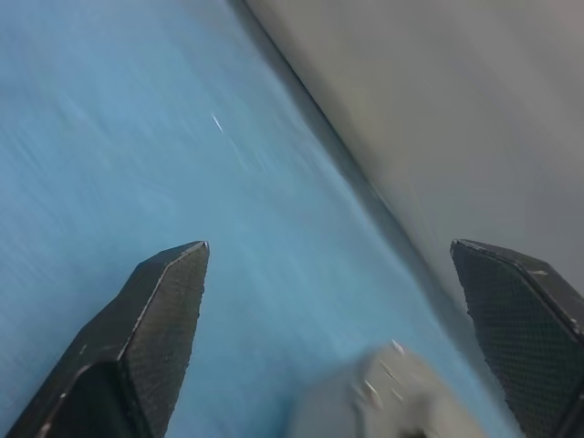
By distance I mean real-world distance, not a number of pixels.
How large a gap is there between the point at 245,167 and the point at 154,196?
0.10 m

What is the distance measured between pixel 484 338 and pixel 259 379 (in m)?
0.10

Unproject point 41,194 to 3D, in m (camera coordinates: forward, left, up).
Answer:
(0.125, 0.091, 0.010)

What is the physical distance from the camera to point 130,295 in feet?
0.23

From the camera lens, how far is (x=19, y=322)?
95 millimetres

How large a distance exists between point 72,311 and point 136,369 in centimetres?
6.2

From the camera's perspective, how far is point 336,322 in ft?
0.76

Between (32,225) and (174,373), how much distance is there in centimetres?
7.9

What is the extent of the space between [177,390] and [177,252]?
0.03m

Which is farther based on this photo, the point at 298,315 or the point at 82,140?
the point at 298,315

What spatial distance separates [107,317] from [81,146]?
12.1 cm

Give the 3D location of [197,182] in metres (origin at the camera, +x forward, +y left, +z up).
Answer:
(0.208, 0.057, 0.024)

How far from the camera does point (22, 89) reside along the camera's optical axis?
0.490 feet

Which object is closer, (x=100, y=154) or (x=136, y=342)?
(x=136, y=342)

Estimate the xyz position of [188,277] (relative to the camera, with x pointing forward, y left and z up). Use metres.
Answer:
(0.089, 0.027, -0.014)

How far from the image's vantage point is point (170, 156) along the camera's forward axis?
8.00 inches

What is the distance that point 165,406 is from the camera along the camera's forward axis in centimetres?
7.2

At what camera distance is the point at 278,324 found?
18.6cm

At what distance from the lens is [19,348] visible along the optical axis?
3.59 inches

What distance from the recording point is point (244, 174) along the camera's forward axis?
25.5 cm

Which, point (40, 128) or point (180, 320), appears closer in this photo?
point (180, 320)

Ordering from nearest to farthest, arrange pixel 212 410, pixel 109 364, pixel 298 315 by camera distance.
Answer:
1. pixel 109 364
2. pixel 212 410
3. pixel 298 315

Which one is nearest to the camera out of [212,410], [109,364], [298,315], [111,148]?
[109,364]
